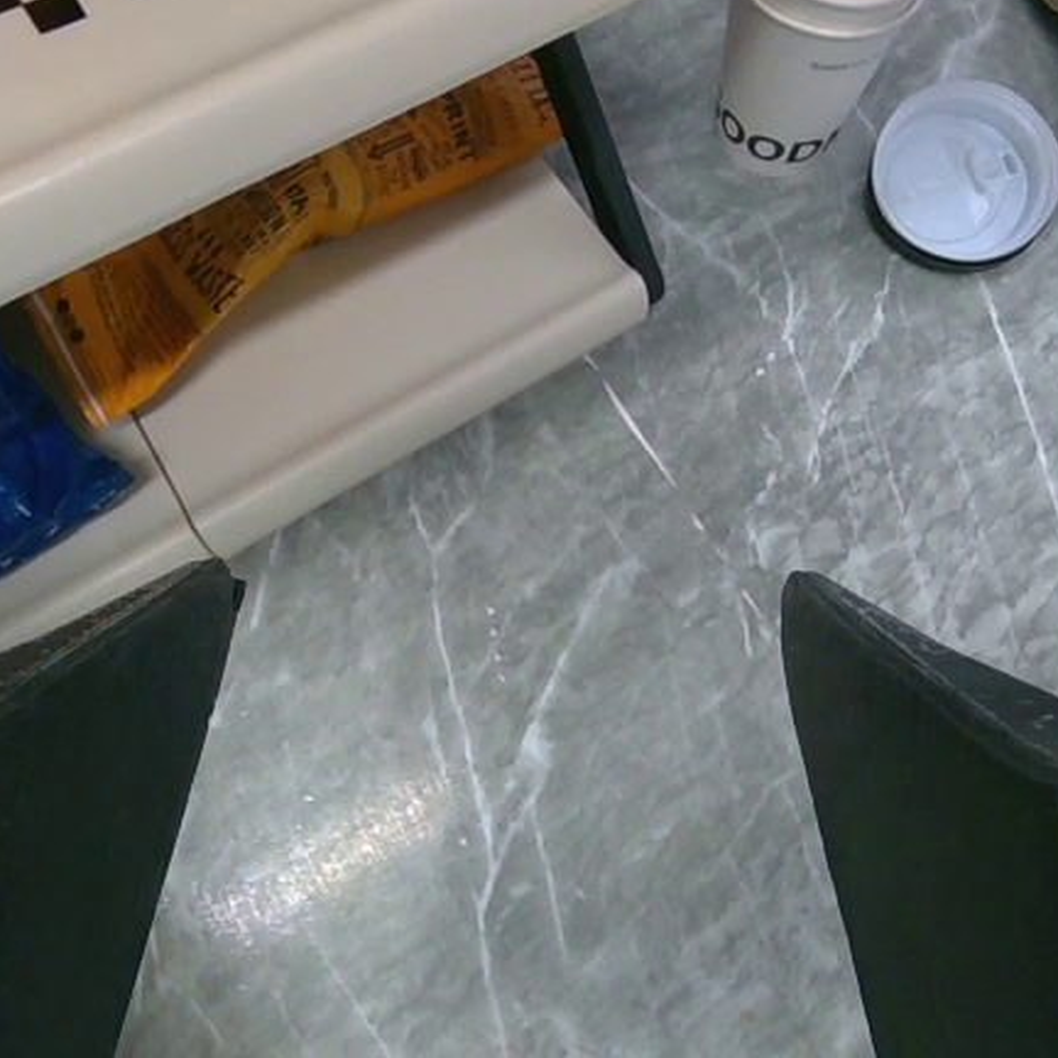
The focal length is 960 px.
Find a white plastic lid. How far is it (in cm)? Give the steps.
Position in the image: (966, 170)
Endpoints: (901, 107), (1032, 239)
Span in pixels = √((1032 − 901)² + (239 − 107)²) = 186 px
Real span ≈ 9.3 cm
Distance from the camera = focal length × real span ÷ span in pixels = 960 × 9.3 ÷ 186 = 48.0 cm
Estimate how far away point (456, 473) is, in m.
0.442
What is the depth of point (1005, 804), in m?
0.078
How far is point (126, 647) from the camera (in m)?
0.113
